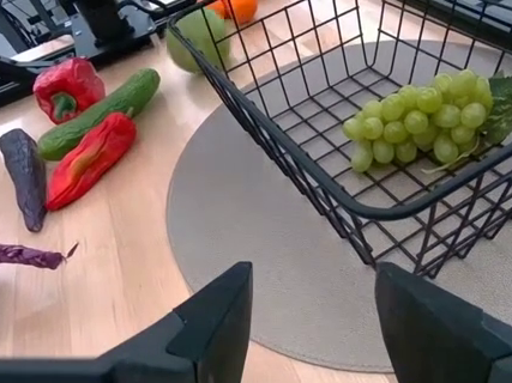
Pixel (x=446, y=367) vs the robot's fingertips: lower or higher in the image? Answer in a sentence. In the image, pixel (x=446, y=367) appears lower than the robot's fingertips.
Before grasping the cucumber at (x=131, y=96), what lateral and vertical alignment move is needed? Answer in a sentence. The gripper is lined up with the cucumber at (x=131, y=96) once it moves 7.5 inches to the left and 1.2 inches up.
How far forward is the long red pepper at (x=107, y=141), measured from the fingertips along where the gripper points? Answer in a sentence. Ignoring sideways offset, the long red pepper at (x=107, y=141) is ahead of the fingertips along the gripper's pointing direction by 12.0 inches.
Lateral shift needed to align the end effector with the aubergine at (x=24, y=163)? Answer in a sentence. The horizontal offset in the image from the tool tip to the aubergine at (x=24, y=163) is 11.3 inches to the left.
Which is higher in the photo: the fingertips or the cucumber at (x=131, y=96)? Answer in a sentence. In the photo, the cucumber at (x=131, y=96) appears higher than the fingertips.
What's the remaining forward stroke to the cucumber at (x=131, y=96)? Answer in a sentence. The gripper's remaining advance to be level with the cucumber at (x=131, y=96) is 14.7 inches.
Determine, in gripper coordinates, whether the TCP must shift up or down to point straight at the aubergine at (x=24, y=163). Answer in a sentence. To aim directly at the aubergine at (x=24, y=163), the end effector must shift, in its own frame, down.
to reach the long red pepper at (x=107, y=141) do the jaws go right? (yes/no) no
